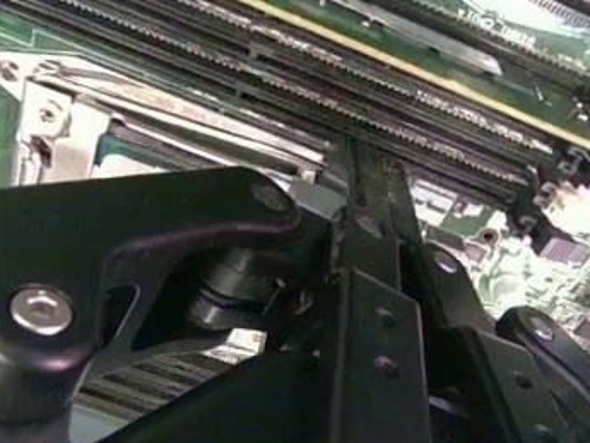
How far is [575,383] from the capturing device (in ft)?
0.348

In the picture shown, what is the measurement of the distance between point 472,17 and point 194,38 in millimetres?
62

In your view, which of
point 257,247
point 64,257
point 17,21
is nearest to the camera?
point 64,257

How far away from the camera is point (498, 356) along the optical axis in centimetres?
9.5

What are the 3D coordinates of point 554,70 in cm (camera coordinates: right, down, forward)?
(5.7, -3.3, 14.6)

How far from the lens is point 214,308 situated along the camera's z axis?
0.107 metres

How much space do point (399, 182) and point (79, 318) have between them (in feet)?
0.295

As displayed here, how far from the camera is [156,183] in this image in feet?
0.331

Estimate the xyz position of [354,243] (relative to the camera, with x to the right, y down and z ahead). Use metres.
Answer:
(0.010, 0.004, 0.112)

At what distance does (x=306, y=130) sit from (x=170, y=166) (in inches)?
1.38

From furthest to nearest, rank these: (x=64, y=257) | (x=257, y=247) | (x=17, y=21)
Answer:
(x=17, y=21), (x=257, y=247), (x=64, y=257)

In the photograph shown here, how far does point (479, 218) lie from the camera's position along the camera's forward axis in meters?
0.175

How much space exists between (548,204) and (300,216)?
0.070m

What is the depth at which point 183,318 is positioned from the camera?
106mm

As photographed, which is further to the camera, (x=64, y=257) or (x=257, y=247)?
(x=257, y=247)

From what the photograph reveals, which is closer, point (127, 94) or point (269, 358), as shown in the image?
point (269, 358)

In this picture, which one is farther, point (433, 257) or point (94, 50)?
point (94, 50)

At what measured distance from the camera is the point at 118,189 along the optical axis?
0.315ft

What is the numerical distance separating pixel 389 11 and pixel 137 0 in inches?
2.17

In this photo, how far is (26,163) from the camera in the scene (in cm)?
17.6

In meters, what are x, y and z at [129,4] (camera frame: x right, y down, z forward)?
(-0.036, -0.048, 0.150)

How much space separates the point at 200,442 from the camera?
2.77 inches
